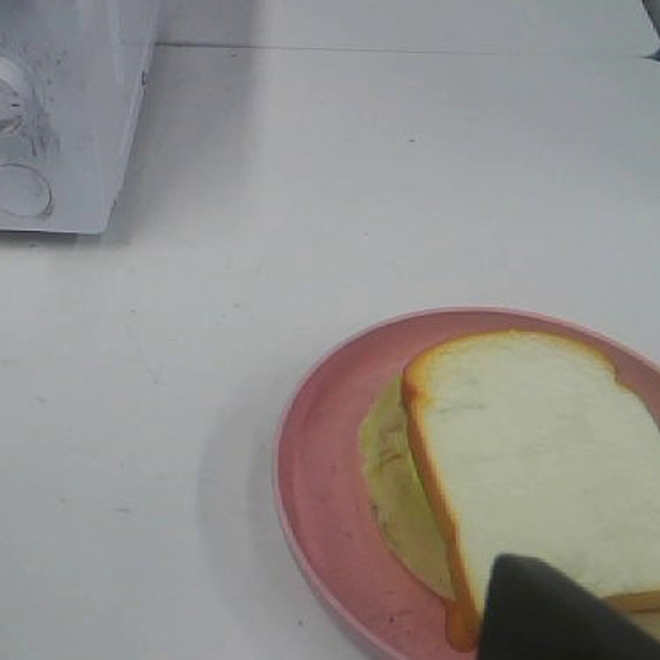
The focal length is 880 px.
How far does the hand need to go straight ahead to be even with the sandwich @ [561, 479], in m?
0.224 m

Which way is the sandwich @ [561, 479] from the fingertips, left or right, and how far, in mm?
right by 142 mm

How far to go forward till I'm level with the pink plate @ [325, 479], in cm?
27.3 cm

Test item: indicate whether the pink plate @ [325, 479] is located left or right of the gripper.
right

